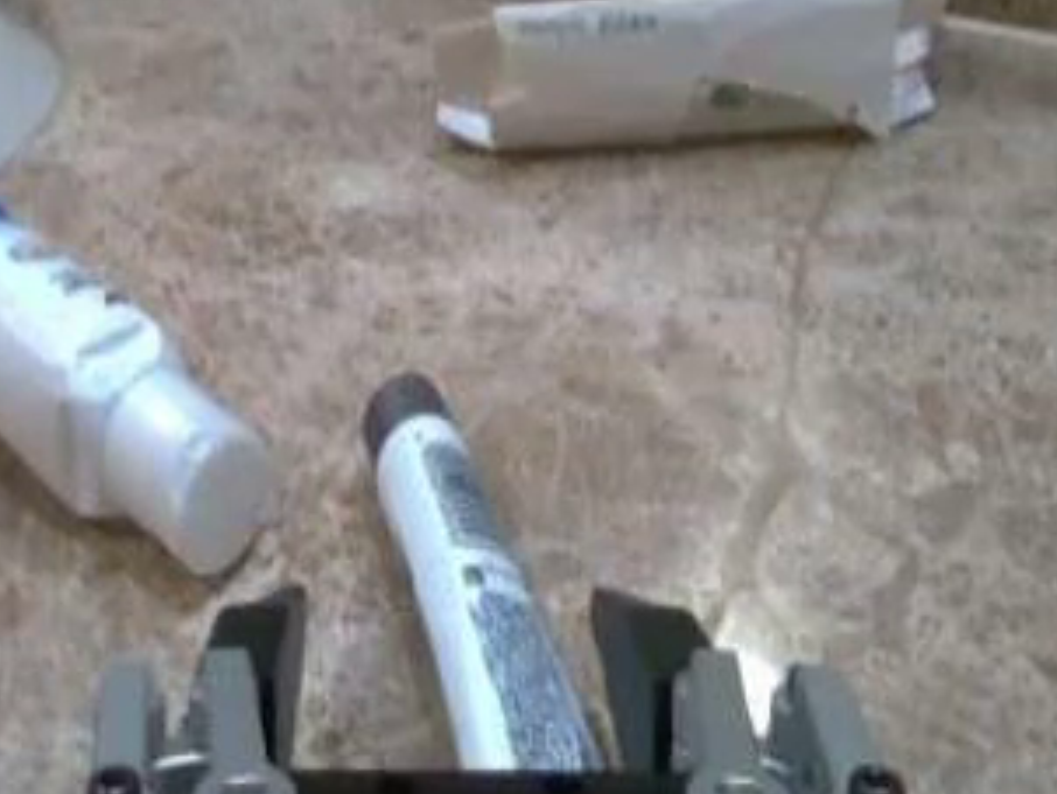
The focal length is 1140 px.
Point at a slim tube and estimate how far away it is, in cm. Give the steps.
Location: (467, 575)
Endpoints: (415, 604), (519, 563)
Span in pixels = √((519 − 415)² + (604 − 563)²) = 112 px
Real span ≈ 2.2 cm
Distance = focal length × real span / span in pixels = 1140 × 2.2 / 112 = 22.4 cm
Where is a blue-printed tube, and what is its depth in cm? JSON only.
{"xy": [61, 369], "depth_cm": 26.4}
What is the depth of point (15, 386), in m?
0.27
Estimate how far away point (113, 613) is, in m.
0.25
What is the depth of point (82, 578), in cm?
26.2
